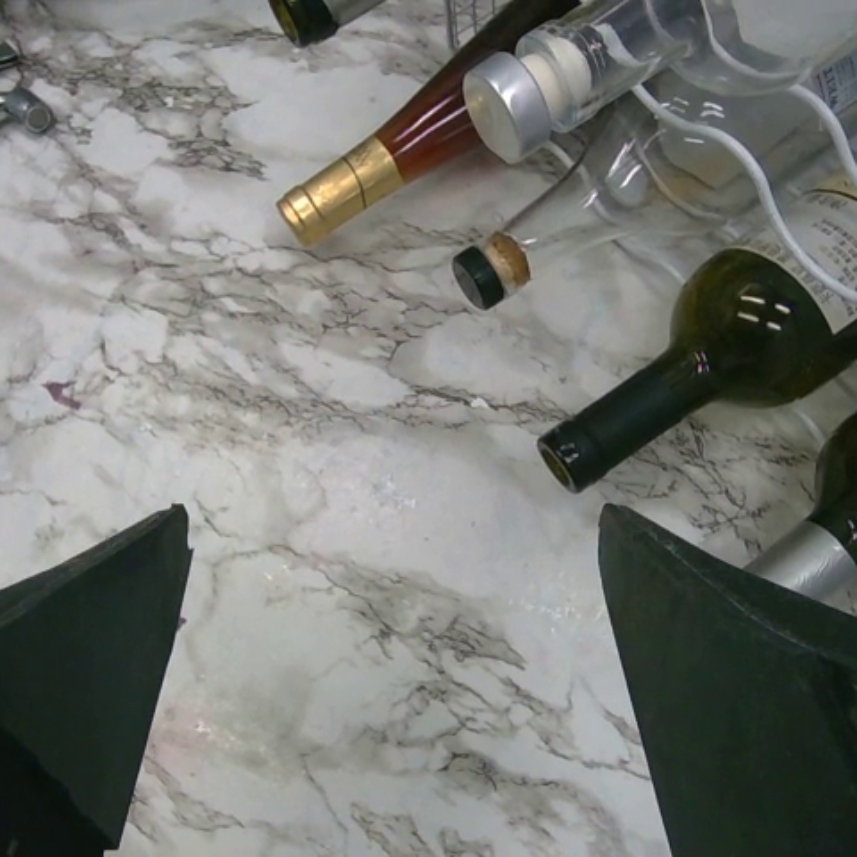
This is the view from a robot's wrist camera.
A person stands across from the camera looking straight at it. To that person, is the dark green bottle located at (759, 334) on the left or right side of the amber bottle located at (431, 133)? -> left
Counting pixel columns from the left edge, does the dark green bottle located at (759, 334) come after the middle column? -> yes
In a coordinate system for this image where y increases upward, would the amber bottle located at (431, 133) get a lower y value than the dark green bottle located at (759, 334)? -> no
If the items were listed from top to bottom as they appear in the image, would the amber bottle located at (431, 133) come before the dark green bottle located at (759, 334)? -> yes
